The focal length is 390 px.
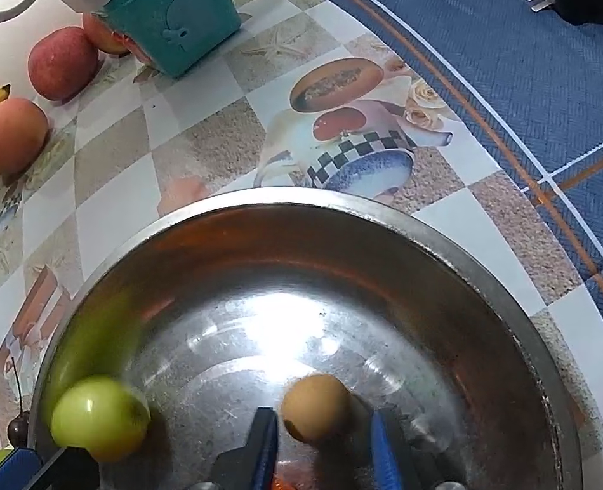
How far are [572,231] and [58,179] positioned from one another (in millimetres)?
333

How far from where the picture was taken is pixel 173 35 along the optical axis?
0.754 ft

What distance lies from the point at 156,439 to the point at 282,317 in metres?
0.08

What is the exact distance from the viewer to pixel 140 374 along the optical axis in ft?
0.56

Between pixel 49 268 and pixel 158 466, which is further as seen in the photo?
pixel 49 268

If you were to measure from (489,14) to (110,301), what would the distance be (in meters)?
0.28

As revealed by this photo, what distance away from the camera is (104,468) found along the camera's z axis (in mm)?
157

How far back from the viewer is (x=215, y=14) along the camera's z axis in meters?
0.24

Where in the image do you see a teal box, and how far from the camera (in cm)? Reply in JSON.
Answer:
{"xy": [173, 4], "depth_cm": 21.4}

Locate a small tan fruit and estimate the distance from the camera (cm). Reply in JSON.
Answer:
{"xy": [316, 407], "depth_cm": 11.5}

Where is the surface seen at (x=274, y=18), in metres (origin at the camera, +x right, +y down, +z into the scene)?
(-0.022, -0.173, 0.257)

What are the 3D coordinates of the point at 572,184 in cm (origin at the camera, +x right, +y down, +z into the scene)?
(12.2, -3.4, 14.6)

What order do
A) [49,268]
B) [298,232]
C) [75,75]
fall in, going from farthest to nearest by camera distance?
[75,75] > [49,268] > [298,232]

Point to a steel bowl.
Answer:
[451,239]

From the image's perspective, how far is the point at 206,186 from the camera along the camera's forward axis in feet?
0.66

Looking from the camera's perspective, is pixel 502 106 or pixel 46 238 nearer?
pixel 502 106

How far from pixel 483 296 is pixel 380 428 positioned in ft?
0.17

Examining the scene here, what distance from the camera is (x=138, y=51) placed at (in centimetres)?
24.4

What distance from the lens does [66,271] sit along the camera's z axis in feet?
0.71

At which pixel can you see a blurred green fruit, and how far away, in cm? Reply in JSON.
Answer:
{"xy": [100, 418], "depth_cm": 13.6}

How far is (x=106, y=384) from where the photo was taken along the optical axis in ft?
0.48
